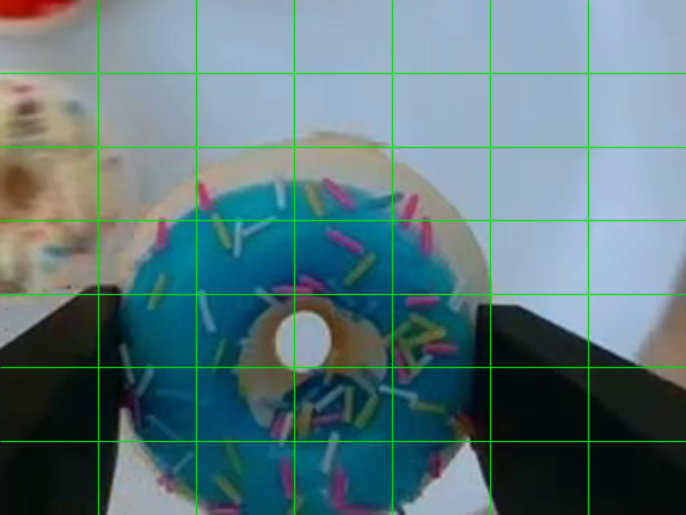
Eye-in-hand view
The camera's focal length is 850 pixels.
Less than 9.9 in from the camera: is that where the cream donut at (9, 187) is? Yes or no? yes
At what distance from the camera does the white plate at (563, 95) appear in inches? 7.3
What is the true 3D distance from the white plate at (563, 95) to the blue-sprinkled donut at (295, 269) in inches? 4.3
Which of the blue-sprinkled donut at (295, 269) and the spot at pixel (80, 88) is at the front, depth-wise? blue-sprinkled donut at (295, 269)
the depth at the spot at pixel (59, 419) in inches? 2.9
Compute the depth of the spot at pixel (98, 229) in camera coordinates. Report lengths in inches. 6.7
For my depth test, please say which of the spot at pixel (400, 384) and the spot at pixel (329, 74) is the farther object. spot at pixel (329, 74)
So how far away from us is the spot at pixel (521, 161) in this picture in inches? 7.4
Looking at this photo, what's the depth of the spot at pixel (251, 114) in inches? 7.2
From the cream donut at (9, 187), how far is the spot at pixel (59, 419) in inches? 4.1
